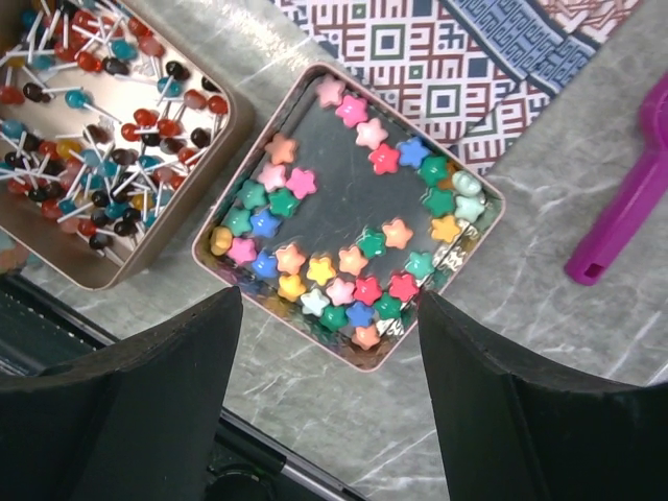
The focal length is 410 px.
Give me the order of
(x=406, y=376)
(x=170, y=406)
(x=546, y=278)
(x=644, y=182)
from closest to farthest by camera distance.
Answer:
(x=170, y=406) → (x=644, y=182) → (x=546, y=278) → (x=406, y=376)

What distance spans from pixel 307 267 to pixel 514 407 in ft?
0.93

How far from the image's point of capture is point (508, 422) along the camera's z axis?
0.07 meters

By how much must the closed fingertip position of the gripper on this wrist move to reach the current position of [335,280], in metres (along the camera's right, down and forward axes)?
(0.000, 0.007, 0.190)

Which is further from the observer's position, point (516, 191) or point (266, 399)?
point (266, 399)

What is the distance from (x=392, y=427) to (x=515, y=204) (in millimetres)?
231

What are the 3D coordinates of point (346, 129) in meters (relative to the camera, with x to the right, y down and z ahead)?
(0.003, -0.093, 0.320)

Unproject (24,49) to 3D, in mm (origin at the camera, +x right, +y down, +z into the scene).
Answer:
(-246, -154, 315)

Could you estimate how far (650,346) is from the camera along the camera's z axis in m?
0.36

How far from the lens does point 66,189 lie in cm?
33.6

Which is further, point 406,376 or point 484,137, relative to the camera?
point 406,376

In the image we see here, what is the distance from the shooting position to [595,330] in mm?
358

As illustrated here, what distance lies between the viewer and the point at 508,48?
30.6 cm

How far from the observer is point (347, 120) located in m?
0.31

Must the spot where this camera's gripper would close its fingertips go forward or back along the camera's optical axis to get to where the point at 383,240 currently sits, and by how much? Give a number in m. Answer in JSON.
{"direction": "forward", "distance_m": 0.179}

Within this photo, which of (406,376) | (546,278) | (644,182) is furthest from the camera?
(406,376)

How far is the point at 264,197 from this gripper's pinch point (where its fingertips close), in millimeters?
196

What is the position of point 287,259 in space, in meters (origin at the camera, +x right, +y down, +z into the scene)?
(-0.045, 0.009, 0.336)

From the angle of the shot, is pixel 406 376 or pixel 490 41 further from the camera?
pixel 406 376

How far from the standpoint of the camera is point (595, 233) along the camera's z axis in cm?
32.1

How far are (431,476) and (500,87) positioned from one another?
358 millimetres

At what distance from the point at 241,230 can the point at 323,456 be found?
0.23 m

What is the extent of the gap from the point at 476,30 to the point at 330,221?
182 millimetres

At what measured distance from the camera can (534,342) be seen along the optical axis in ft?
1.19

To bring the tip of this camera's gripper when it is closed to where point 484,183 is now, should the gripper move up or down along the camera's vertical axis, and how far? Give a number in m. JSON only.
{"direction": "up", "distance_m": 0.064}

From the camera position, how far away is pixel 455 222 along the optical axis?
1.071 ft
